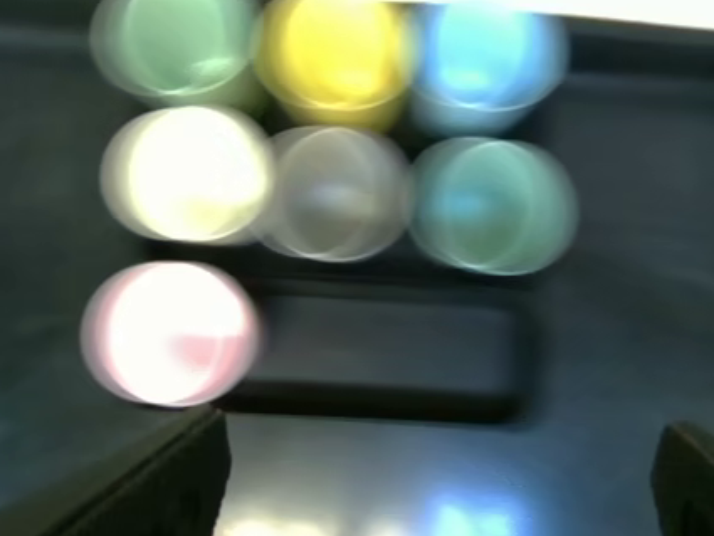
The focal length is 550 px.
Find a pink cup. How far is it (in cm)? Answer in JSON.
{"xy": [168, 333], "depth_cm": 28.7}
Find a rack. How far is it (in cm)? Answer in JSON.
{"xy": [393, 355], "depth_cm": 37.9}
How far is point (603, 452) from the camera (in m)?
0.383
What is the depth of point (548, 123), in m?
0.404
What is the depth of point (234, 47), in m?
0.309
